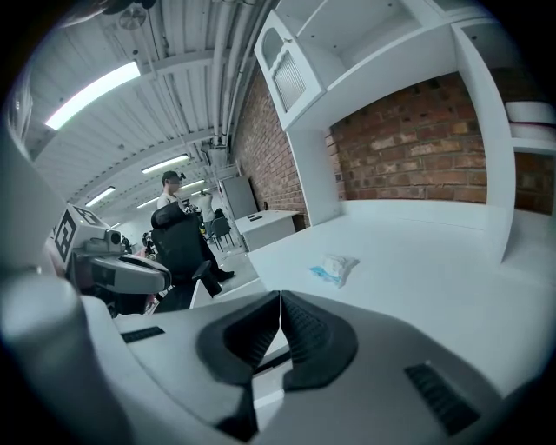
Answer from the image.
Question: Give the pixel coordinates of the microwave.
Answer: I don't see any microwave in this image.

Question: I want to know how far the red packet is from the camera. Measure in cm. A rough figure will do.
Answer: I can't answer that: there isn't a red packet in the photo.

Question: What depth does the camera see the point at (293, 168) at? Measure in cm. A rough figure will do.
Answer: 117 centimetres.

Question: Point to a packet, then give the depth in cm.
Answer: (334, 268), 28 centimetres

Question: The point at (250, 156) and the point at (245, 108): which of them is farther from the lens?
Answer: I'd go with the point at (250, 156).

